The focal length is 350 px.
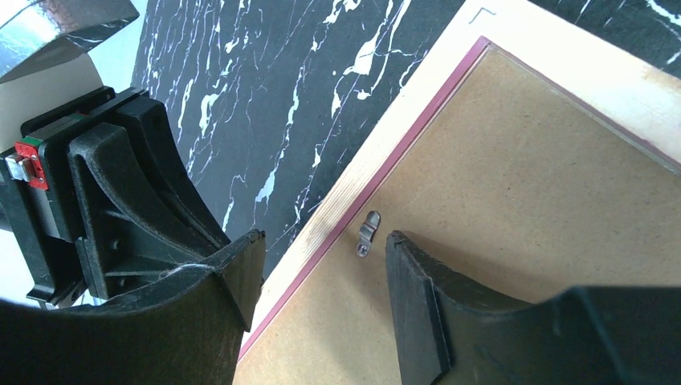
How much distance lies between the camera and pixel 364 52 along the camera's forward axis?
18.6 cm

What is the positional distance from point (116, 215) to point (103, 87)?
0.062 m

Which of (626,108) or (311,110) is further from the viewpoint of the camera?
(311,110)

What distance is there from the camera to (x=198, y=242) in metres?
0.180

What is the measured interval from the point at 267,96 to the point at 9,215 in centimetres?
15.7

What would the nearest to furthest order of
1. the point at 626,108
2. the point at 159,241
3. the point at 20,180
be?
the point at 626,108 → the point at 20,180 → the point at 159,241

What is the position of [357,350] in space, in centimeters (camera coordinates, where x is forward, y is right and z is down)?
(16.7, 0.8, 7.4)

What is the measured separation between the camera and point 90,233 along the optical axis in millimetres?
154

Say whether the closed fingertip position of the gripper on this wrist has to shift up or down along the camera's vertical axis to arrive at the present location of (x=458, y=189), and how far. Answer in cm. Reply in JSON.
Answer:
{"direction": "up", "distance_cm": 2.0}

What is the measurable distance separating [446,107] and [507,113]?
24mm

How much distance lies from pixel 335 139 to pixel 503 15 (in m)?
0.103

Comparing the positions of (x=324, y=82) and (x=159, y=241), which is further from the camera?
(x=324, y=82)

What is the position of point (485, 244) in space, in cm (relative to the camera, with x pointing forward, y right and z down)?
(12.8, 5.3, 1.8)

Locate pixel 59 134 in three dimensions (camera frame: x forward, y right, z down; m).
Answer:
(0.130, -0.106, -0.023)

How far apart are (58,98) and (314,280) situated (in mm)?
142

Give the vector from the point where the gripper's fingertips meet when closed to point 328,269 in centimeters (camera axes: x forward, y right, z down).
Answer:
(3.3, 0.1, 2.1)

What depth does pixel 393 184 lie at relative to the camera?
0.510ft

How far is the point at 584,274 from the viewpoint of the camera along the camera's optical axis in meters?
0.107

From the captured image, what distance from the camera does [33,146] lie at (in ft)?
0.402

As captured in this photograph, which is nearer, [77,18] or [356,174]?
[77,18]

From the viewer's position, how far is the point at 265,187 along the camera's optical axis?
9.58 inches

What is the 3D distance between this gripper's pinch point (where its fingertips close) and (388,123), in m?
0.057

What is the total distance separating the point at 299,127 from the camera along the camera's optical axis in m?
0.221

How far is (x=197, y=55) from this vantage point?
336 mm

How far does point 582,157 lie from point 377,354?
0.116 metres

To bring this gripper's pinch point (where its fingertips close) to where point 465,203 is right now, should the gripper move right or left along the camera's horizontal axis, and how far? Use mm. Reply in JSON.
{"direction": "right", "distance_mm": 55}

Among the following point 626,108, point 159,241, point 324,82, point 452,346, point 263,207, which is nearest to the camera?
point 452,346
